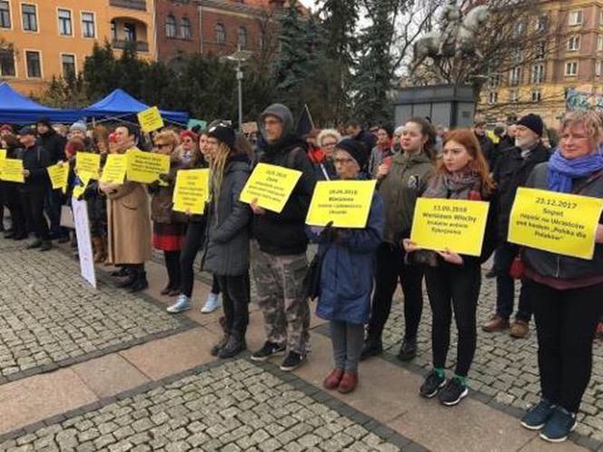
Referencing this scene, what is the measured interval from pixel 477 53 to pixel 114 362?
56.9ft

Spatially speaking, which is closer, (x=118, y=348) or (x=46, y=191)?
(x=118, y=348)

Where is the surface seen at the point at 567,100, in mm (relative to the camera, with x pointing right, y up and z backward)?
(6382, 3022, -12562)

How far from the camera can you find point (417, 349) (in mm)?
4559

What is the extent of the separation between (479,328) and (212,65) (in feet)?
84.2

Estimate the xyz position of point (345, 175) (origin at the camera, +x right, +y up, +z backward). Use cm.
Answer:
(31, 35, -363)

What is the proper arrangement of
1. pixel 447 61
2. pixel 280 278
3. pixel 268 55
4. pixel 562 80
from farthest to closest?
pixel 562 80 > pixel 268 55 > pixel 447 61 > pixel 280 278

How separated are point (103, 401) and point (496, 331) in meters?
3.55

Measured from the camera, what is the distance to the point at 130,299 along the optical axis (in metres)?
6.10

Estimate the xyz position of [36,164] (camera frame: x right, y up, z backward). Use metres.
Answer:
(-4.38, 1.01, -8.65)

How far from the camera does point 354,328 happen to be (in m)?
3.73

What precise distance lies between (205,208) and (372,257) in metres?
1.92

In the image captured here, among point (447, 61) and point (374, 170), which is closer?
point (374, 170)

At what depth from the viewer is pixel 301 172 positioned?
3.77m

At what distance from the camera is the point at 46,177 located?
8.90m

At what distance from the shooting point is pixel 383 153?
8.28 meters

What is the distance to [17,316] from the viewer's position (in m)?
5.61

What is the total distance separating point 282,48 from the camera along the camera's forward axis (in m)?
33.8

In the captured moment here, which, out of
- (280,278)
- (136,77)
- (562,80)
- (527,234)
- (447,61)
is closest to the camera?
(527,234)

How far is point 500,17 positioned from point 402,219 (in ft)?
83.3

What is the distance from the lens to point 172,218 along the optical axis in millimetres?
5664

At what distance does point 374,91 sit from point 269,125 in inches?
1108

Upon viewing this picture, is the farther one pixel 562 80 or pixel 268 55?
pixel 562 80
